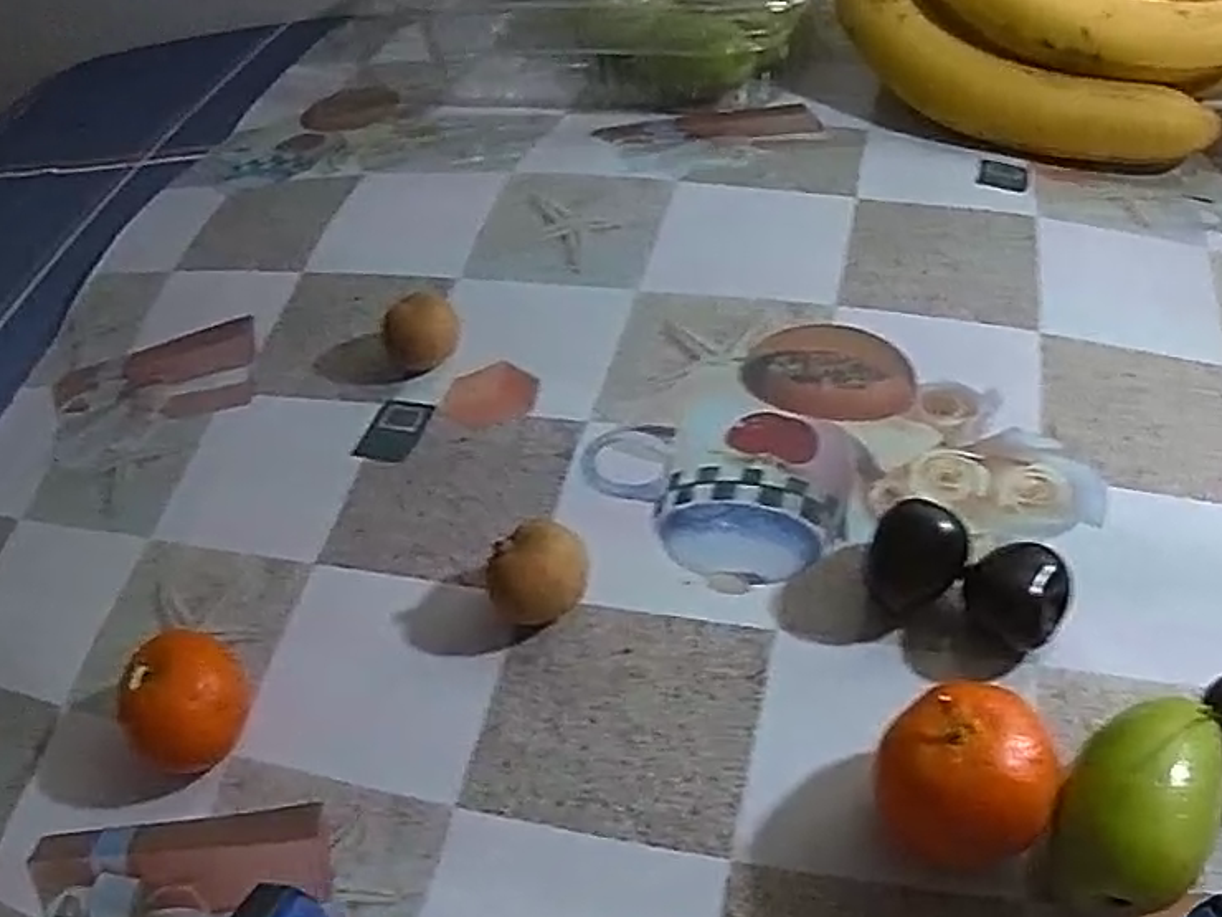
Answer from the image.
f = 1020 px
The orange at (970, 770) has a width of 3.9 centimeters.
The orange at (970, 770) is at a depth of 19.9 centimeters.
